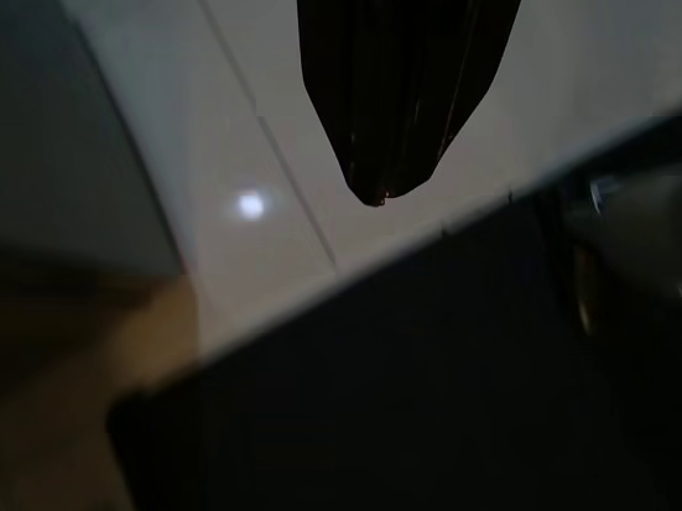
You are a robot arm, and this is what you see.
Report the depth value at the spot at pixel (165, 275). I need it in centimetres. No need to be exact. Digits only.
77
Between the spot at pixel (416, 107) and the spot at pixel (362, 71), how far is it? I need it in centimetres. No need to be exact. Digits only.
1
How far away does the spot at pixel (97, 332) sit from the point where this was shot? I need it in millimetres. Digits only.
796
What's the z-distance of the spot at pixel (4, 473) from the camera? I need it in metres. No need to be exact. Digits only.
0.81
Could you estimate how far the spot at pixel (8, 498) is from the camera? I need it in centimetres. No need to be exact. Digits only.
80
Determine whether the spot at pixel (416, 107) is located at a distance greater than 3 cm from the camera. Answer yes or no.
yes
